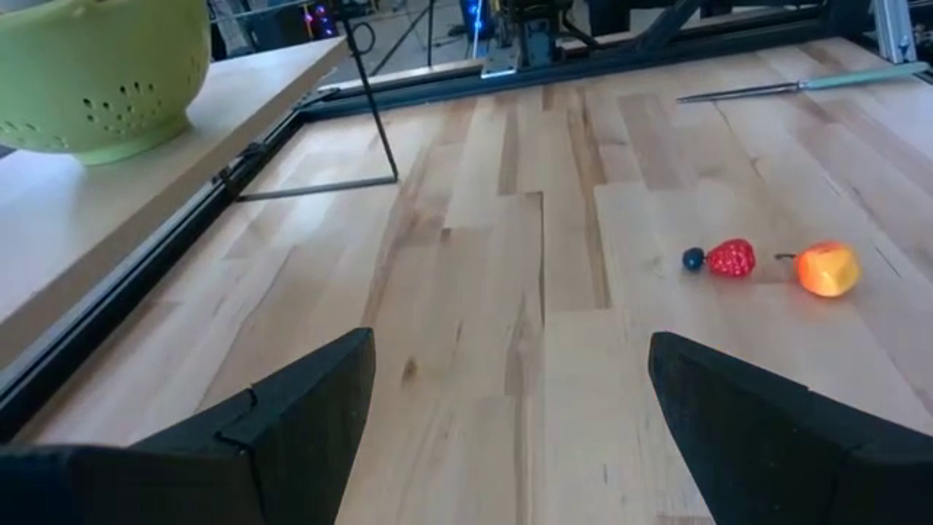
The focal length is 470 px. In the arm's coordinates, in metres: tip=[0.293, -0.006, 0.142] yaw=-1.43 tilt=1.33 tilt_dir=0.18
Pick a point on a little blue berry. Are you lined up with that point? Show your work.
Little blue berry: pixel (693, 261)
Where the gripper would land if lowered vertically: below the image
Offset right in the image ≈ 0.116 m
Offset up in the image ≈ 0.171 m
Image right, in the arm's axes = (cos(yaw), sin(yaw)) = (cos(-1.43), sin(-1.43)) = (0.140, -0.990)
Image up, in the arm's axes = (-sin(yaw), cos(yaw)) = (0.990, 0.140)
Move = offset right · image right + offset up · image up = 0.116 · (0.140, -0.990) + 0.171 · (0.990, 0.140) = (0.186, -0.091) m
Target = tip + move = (0.293, -0.006) + (0.186, -0.091) = (0.479, -0.097) m
Distance to move = √(0.186² + (-0.091)²) = 0.207 m
Lined up (within 0.02 m)? 0.207 ≥ 0.02, so no
